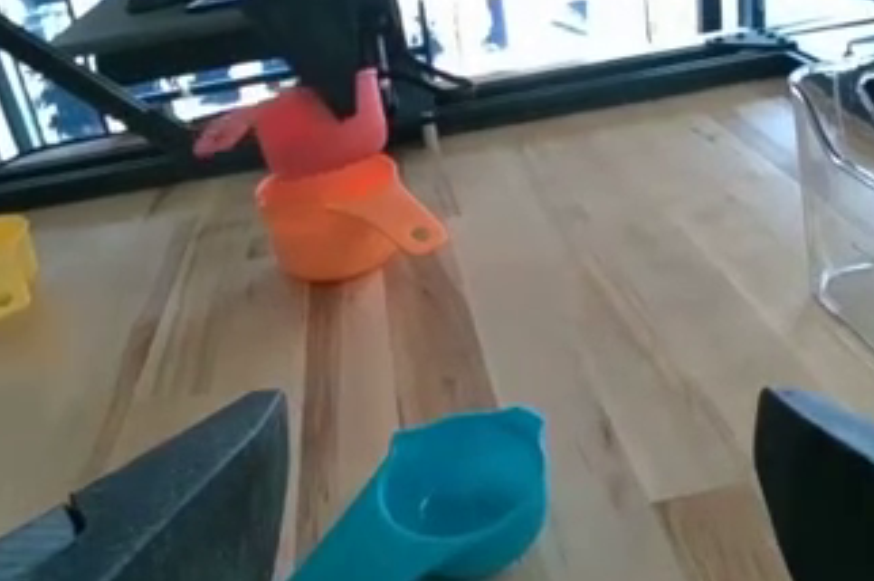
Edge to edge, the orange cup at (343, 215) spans 84 millimeters.
